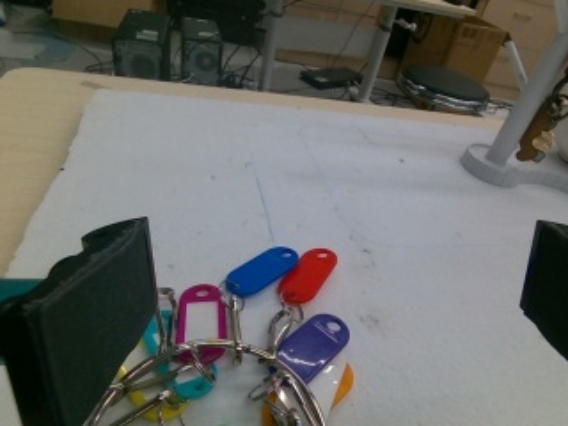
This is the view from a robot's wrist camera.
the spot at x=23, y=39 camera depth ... 86.2 in
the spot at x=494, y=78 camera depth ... 91.9 in
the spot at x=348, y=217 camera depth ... 10.8 in
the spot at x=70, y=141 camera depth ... 12.6 in
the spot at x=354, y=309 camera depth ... 8.2 in
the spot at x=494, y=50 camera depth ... 84.7 in
